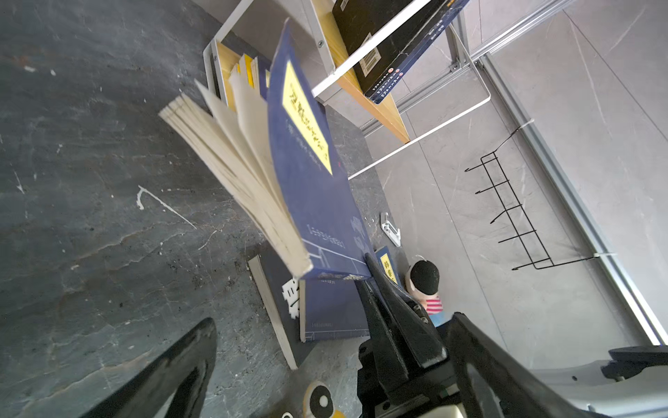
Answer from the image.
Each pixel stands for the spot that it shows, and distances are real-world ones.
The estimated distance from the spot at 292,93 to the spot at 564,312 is 0.885 m.
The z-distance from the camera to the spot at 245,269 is 0.311 m.
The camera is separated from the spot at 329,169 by 0.194 m.
